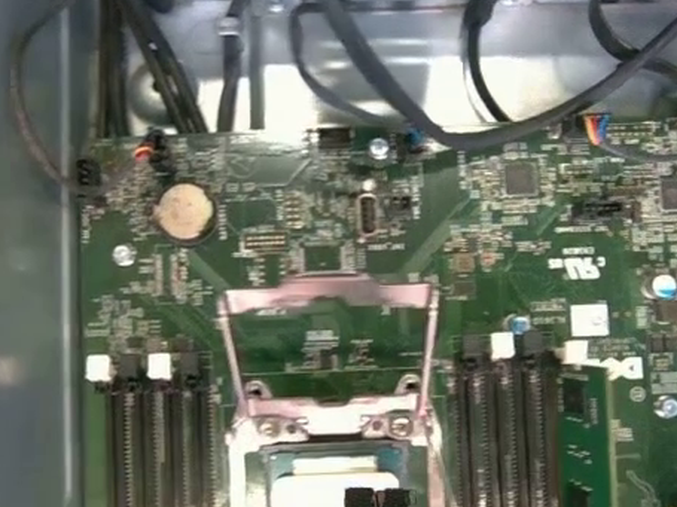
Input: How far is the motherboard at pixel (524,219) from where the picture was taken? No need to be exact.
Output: about 0.22 m
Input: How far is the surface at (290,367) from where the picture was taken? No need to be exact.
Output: about 0.21 m
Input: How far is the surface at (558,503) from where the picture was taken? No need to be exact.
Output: about 0.20 m
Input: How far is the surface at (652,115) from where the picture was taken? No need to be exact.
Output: about 0.23 m
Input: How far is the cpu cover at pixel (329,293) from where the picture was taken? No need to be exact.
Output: about 0.20 m
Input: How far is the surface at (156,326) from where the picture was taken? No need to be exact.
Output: about 0.21 m
